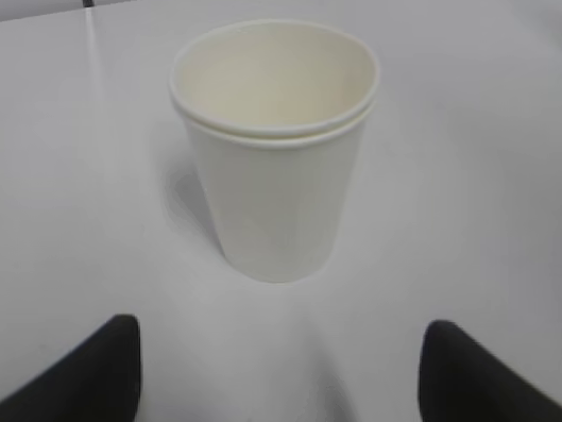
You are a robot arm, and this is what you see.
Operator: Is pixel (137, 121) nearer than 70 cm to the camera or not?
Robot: Yes
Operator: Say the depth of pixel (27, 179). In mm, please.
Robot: It's 264 mm away.
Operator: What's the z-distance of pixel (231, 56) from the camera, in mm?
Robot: Maybe 203 mm.
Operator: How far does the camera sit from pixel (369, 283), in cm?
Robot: 21.5 cm from the camera.
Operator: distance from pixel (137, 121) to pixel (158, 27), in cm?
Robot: Roughly 12.2 cm in a straight line.
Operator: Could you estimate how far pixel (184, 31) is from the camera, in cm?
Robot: Maybe 38.1 cm.
